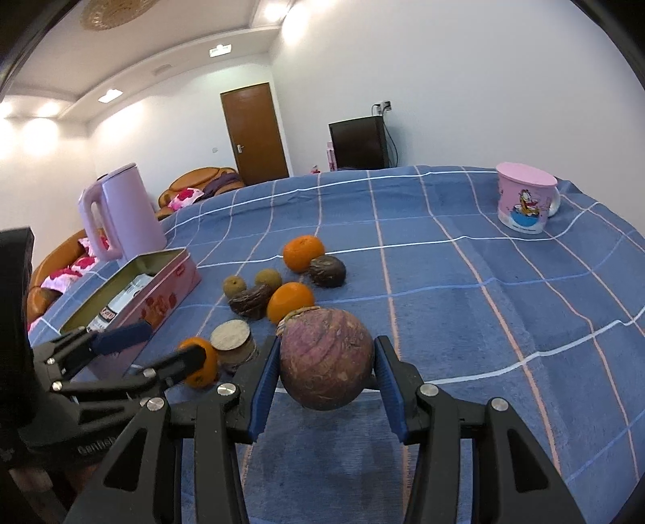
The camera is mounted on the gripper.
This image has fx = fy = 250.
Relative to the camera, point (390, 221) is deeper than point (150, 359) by 16.2 centimetres.
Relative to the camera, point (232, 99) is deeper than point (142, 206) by 280.1 centimetres.
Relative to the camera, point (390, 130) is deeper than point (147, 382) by 138.9 centimetres.
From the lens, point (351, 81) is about 157.0 centimetres away.
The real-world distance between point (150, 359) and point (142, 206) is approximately 38.7 centimetres.
